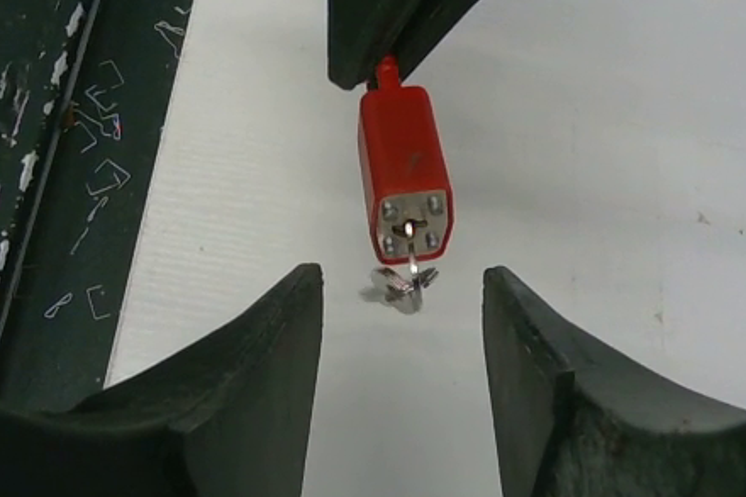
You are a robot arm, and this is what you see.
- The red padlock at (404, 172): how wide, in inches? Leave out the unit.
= 0.7
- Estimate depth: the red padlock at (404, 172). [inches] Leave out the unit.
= 5.6
